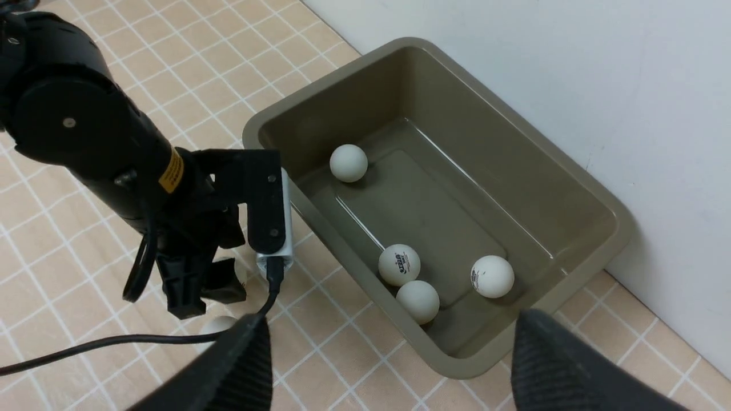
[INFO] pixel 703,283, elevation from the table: 0.072 m
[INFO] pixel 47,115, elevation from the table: 0.271 m
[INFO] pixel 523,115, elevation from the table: 0.088 m
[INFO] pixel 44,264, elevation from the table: 0.000 m
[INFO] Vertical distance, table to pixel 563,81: 0.153 m
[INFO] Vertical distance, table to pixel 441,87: 0.071 m
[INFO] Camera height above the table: 0.466 m
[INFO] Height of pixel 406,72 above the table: 0.061 m
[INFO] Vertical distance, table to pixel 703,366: 0.000 m
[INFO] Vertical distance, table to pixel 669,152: 0.160 m
